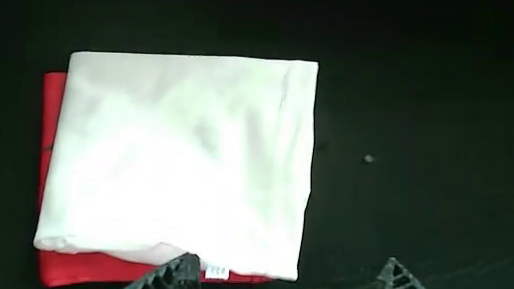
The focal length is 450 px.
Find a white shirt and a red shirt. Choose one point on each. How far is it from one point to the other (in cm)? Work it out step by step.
White shirt: pixel (177, 163), depth ≈ 30.0 cm
Red shirt: pixel (63, 267), depth ≈ 28.0 cm
Difference across the image ≈ 9.5 cm
Depth difference = 30.0 - 28.0 = 2.0 cm
Total distance = √(difference across the image² + depth difference²) = √(9.5² + 2.0²) = 9.7 cm
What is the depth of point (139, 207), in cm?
28.5
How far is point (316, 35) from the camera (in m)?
0.387
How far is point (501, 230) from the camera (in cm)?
37.0
